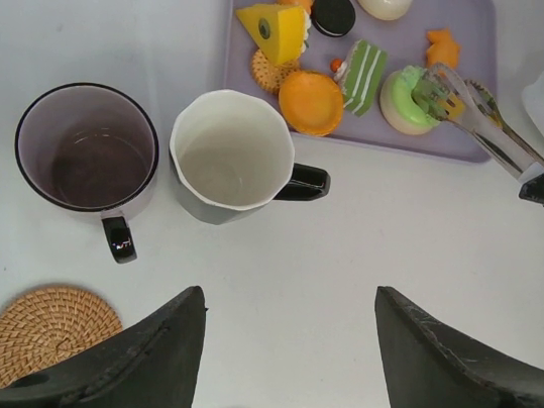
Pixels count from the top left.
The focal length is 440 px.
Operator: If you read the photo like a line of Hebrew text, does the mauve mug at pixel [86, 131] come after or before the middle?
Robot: after
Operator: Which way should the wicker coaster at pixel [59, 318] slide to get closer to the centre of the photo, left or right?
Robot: right
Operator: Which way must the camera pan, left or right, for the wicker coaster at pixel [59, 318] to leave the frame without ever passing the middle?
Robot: right
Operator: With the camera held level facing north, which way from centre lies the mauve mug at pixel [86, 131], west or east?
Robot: west
